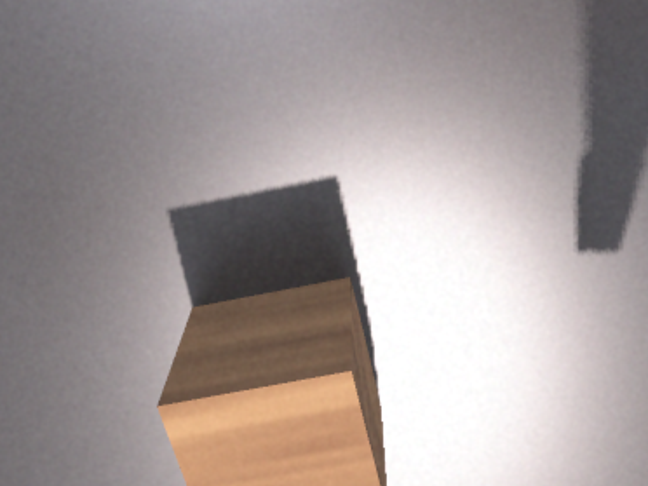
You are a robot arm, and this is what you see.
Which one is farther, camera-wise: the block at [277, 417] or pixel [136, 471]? My answer is pixel [136, 471].
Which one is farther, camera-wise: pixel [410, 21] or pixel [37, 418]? My answer is pixel [37, 418].
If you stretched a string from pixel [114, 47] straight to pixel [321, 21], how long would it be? About 2.8 cm apart.
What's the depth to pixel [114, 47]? That's 10.9 cm.
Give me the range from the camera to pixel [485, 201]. That's 11.7 cm.
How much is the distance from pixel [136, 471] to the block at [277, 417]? Around 4.8 cm, point to point.
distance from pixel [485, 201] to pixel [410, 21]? My estimate is 2.9 cm.
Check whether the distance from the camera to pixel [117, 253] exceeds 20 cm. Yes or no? No.
